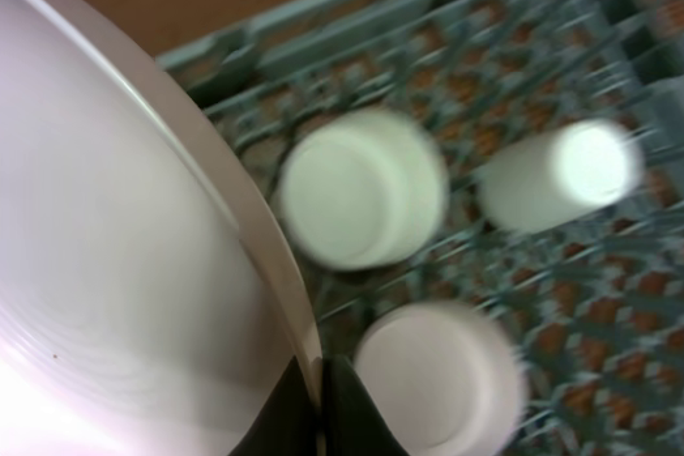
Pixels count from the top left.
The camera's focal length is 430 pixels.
Operator: What's farther from the viewpoint: the white cup @ (364,175) or the grey dish rack @ (507,62)?
Robot: the grey dish rack
Operator: How wide is the white cup @ (364,175), so I know how far to open the claw?
Robot: 11.8 cm
Operator: Roughly how far is the grey dish rack @ (507,62) from the white cup @ (364,175) in the actual scene?
Robot: 23.0 cm
